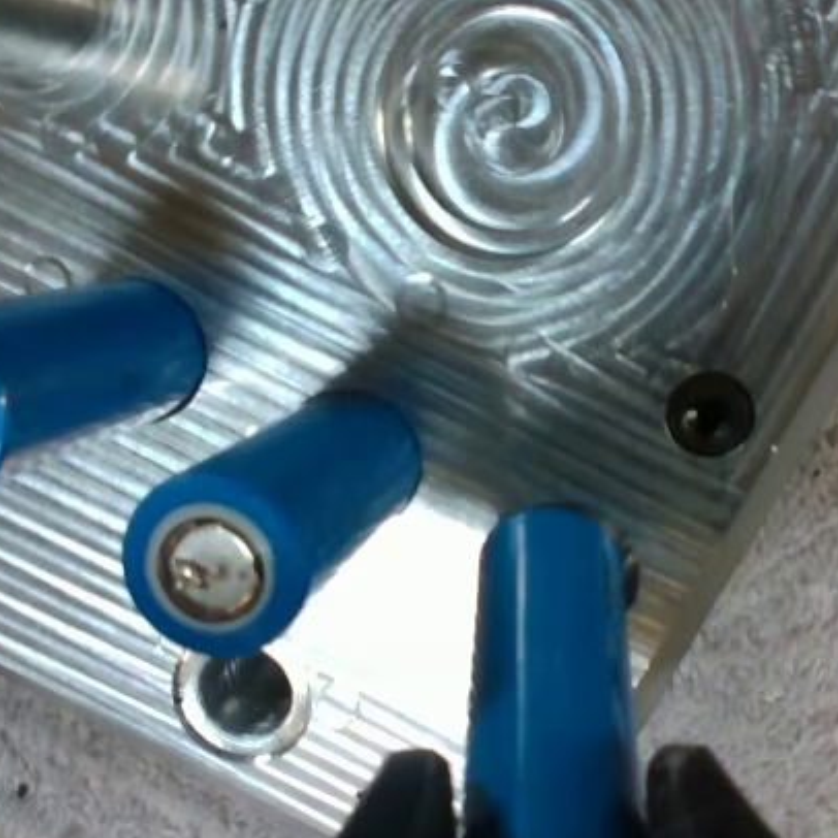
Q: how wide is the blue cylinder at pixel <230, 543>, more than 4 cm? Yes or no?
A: no
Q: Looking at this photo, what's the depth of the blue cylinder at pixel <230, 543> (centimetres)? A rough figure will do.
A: 12
